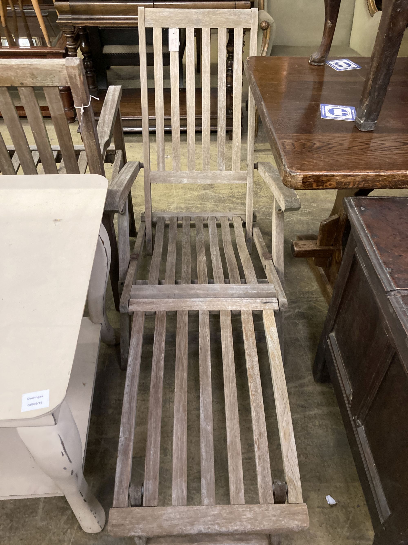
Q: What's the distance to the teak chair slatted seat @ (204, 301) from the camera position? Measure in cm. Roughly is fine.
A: About 121 centimetres.
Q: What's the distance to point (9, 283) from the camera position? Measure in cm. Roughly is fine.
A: About 83 centimetres.
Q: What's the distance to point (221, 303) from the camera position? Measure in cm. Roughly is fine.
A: About 120 centimetres.
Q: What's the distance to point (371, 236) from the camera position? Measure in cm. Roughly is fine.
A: About 94 centimetres.
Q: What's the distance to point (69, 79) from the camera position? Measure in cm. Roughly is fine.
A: About 103 centimetres.
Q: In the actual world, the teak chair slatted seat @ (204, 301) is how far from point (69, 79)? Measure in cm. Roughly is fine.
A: About 57 centimetres.
